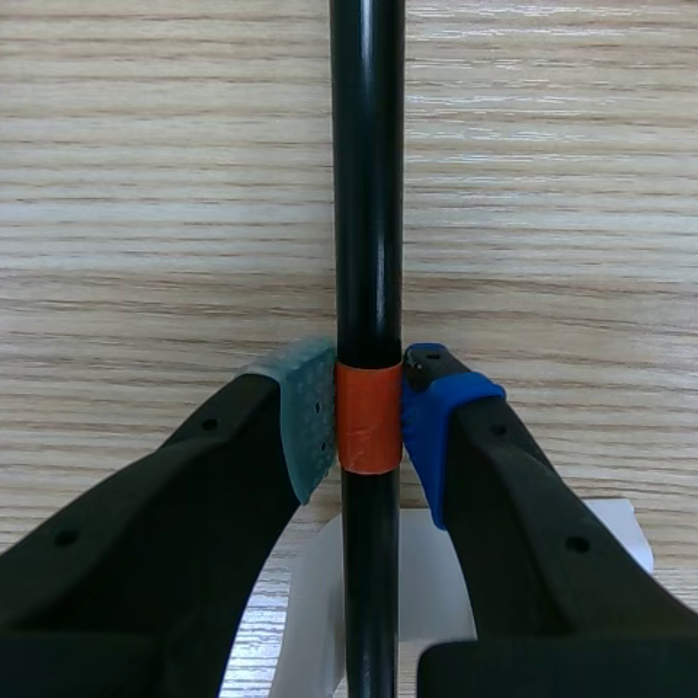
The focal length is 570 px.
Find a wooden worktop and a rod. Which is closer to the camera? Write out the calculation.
Wooden worktop: pixel (649, 218), depth ≈ 11.7 cm
Rod: pixel (368, 175), depth ≈ 9.2 cm
Comparison: 9.2 < 11.7
Answer: rod
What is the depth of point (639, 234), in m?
0.118
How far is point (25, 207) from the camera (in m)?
0.113
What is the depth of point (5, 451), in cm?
13.6
